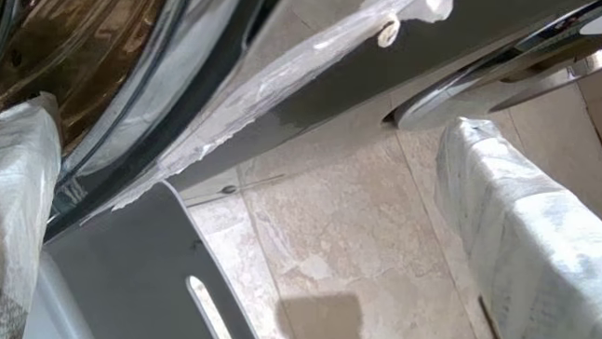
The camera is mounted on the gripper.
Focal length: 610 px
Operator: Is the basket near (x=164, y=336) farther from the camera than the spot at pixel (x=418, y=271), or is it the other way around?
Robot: It would be the spot at pixel (x=418, y=271).
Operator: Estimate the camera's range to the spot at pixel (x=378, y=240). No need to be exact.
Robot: The depth is 92 centimetres.
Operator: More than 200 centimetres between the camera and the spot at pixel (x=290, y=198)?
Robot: No.
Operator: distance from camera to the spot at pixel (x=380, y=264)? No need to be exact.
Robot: 91 centimetres, roughly.
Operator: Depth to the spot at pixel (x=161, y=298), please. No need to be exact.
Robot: Its depth is about 48 centimetres.
